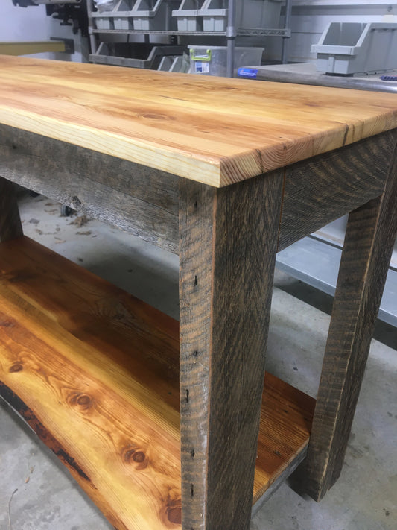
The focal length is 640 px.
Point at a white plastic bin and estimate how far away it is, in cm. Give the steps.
Position in the image: (219, 59)
Edges: (190, 62), (261, 56)
Apparent span = √((261 − 190)² + (62 − 56)²) = 71 px
Real span ≈ 28.2 cm
Distance = focal length × real span ÷ apparent span = 640 × 28.2 ÷ 71 = 254.2 cm
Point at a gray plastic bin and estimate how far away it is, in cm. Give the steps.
Position in the image: (133, 54)
Edges: (89, 56), (182, 52)
Apparent span = √((182 − 89)² + (56 − 52)²) = 93 px
Real span ≈ 45.4 cm
Distance = focal length × real span ÷ apparent span = 640 × 45.4 ÷ 93 = 312.4 cm
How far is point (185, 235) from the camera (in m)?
1.19
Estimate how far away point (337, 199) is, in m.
1.28
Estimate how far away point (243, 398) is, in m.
1.27
